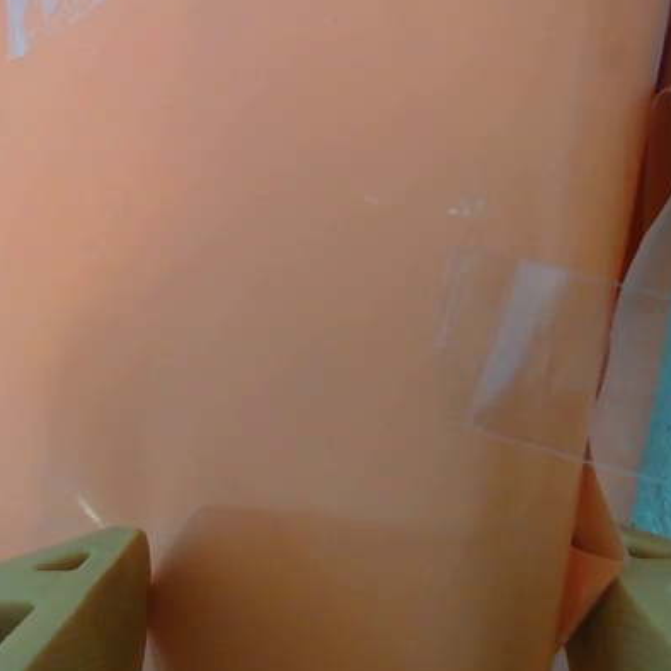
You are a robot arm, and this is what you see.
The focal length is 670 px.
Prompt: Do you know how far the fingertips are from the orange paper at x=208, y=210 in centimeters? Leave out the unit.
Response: 5.4

